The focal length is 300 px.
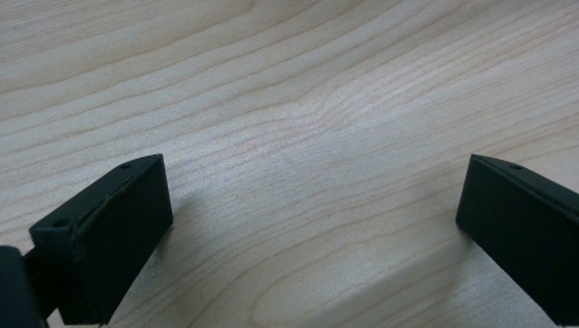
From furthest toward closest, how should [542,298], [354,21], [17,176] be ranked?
1. [354,21]
2. [17,176]
3. [542,298]

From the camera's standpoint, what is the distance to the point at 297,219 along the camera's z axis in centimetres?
7.4

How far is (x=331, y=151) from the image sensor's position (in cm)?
8.1

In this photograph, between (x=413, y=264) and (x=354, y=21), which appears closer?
(x=413, y=264)

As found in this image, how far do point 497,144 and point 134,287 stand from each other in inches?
3.98

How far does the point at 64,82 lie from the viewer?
0.089m

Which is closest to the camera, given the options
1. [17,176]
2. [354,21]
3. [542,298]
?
[542,298]

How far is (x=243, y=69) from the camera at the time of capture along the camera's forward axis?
92mm

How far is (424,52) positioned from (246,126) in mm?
63

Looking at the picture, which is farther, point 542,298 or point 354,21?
point 354,21

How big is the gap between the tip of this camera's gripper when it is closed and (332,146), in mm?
34

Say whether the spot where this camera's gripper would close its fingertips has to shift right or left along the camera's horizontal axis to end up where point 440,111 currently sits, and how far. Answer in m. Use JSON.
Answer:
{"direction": "right", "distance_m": 0.035}

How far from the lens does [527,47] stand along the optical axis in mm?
99

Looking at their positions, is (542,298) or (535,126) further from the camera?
(535,126)

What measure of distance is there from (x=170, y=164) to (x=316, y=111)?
0.043 meters

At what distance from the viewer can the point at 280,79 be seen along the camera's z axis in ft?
0.299

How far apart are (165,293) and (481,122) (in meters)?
0.095

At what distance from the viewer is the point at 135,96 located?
3.45 inches

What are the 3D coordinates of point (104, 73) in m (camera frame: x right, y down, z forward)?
(-0.057, -0.028, 0.091)

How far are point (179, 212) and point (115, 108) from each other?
0.127ft

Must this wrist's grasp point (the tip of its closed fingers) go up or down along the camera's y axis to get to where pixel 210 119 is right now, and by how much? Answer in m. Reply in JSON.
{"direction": "up", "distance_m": 0.020}

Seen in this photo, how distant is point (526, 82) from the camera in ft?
0.303

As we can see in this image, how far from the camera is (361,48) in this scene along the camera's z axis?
0.318 ft

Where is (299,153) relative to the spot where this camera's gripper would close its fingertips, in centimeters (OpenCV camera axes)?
(-0.7, -1.0, -3.3)

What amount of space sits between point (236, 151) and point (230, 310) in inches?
1.54

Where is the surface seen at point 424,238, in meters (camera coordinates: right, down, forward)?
(0.033, 0.018, 0.072)

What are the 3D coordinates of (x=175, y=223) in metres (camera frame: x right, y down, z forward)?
(-0.028, 0.014, 0.073)
